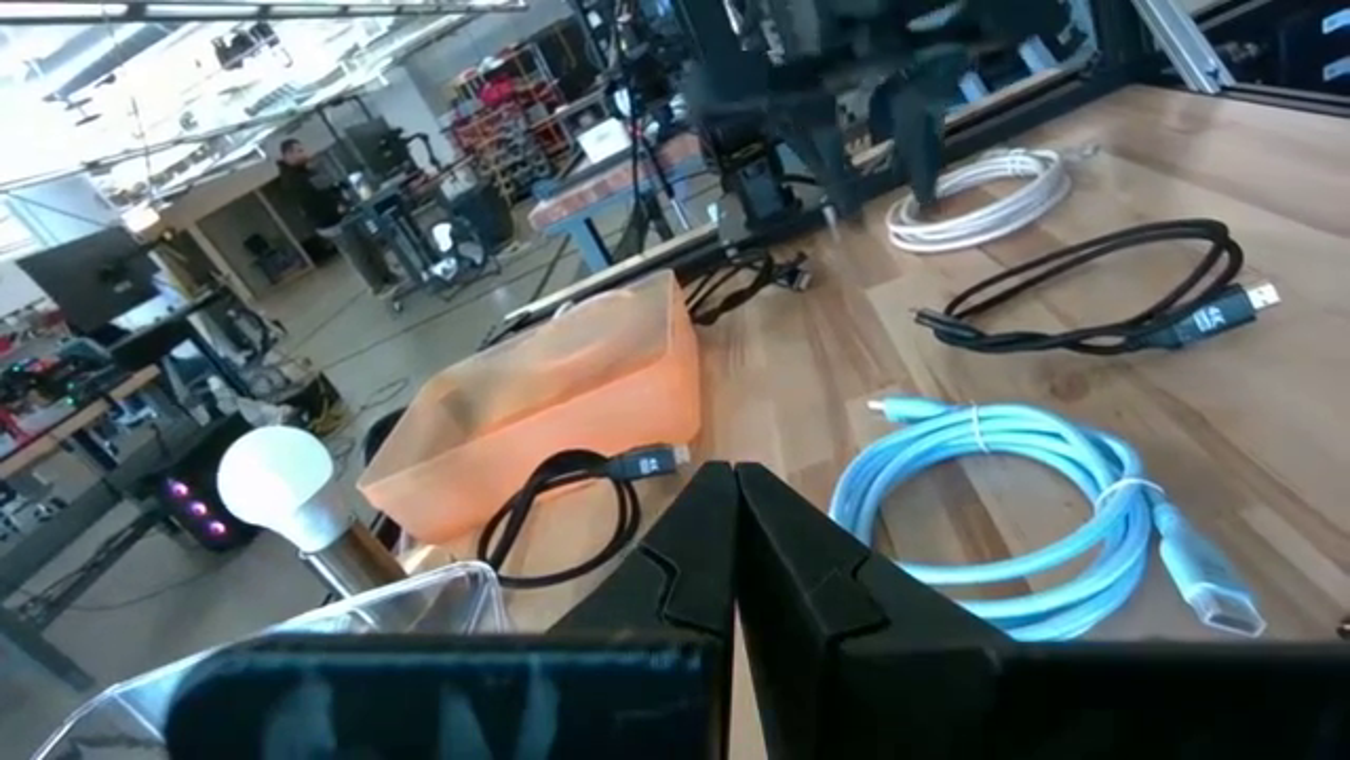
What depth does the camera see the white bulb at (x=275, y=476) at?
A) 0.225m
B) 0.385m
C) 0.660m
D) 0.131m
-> B
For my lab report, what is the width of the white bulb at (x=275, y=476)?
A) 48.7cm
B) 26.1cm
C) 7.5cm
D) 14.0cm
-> C
